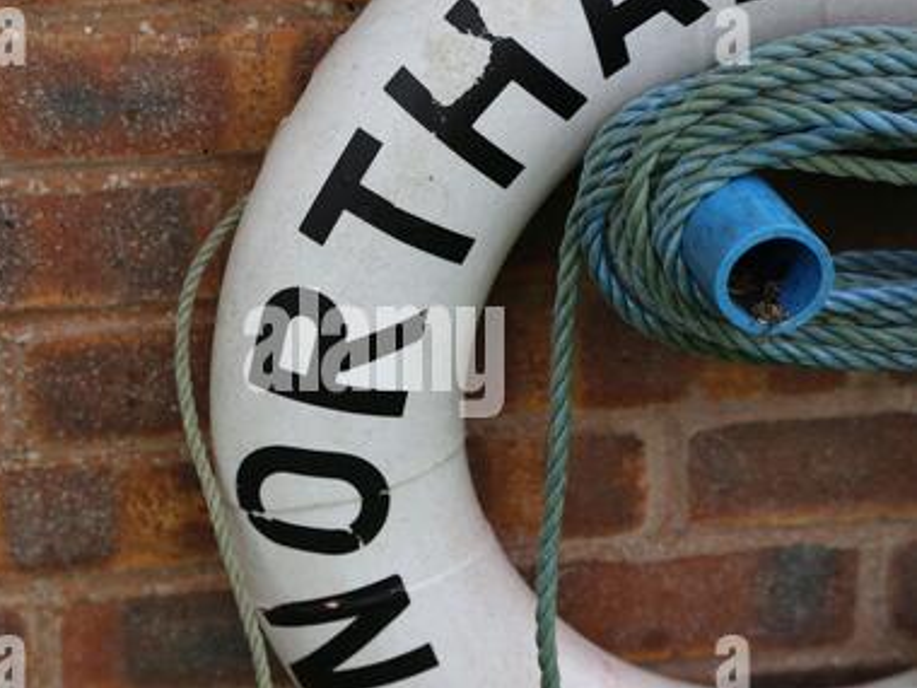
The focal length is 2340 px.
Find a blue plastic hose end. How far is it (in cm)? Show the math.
Pixel: (756, 259)
Edges: (705, 199), (809, 319)
Size in pixels = sqrt((809 - 705)^2 + (319 - 199)^2) = 159 px
Real size ≈ 7.4 cm
Distance = focal length * real size / size in pixels = 2340 * 7.4 / 159 = 108.9 cm
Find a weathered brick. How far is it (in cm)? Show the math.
Pixel: (713, 602)
Edges: (561, 609), (855, 595)
Size in pixels = sqrt((855 - 561)^2 + (609 - 595)^2) = 294 px
Real size ≈ 17.0 cm
Distance = focal length * real size / size in pixels = 2340 * 17.0 / 294 = 135.3 cm
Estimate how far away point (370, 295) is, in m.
1.172
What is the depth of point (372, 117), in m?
1.153
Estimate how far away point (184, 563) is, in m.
1.313
